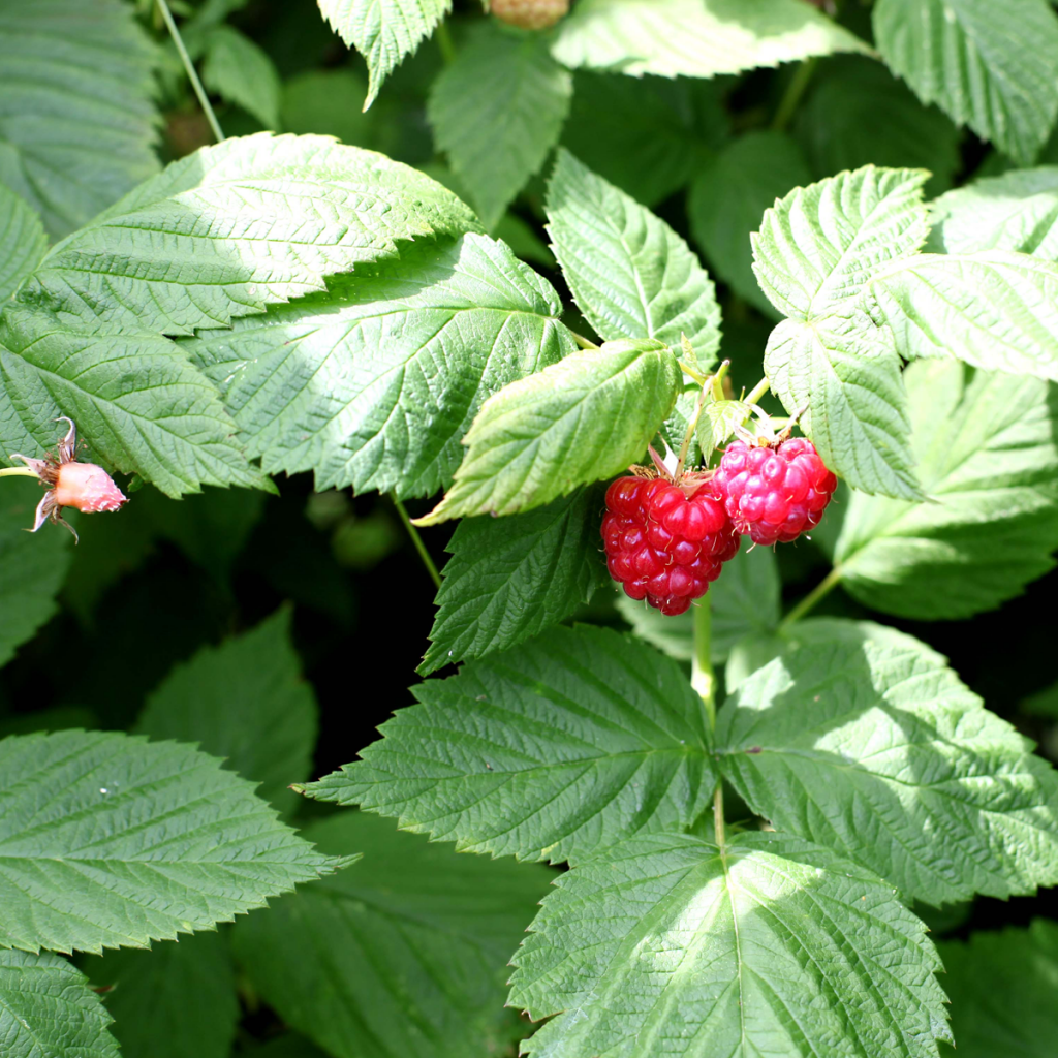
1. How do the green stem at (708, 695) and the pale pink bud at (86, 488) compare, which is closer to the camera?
The pale pink bud.
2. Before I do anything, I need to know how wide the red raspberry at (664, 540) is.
0.8 inches.
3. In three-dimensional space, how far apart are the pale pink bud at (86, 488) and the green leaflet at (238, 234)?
1.8 inches.
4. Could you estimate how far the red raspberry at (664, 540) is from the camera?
8.4 inches.
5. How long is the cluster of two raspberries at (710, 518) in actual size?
1.4 inches.
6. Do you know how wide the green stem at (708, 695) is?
0.1 inches.
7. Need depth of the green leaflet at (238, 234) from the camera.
8.9 inches.
